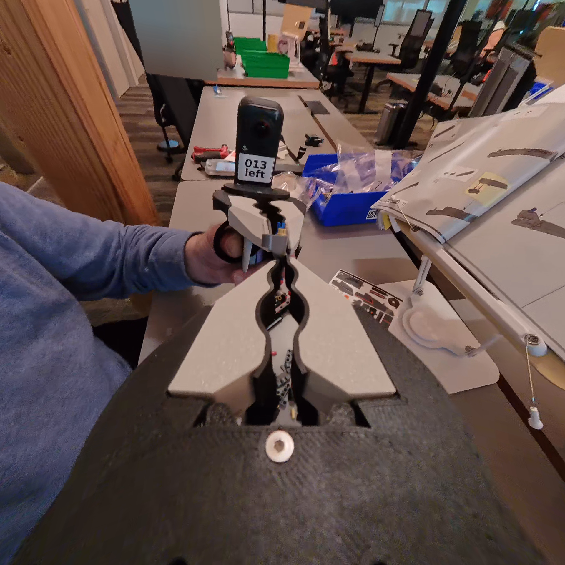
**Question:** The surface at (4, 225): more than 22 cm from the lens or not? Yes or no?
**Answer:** Yes.

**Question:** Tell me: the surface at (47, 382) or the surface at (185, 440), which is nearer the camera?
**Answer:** The surface at (185, 440).

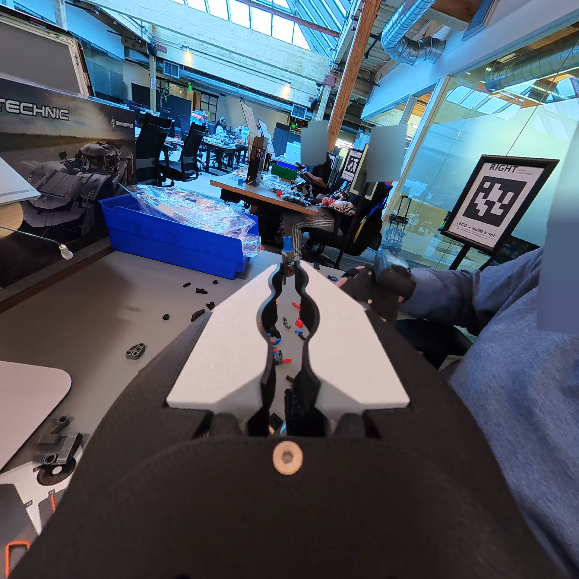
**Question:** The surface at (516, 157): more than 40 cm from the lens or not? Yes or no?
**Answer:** Yes.

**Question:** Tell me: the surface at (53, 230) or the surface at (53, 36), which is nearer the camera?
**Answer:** The surface at (53, 230).

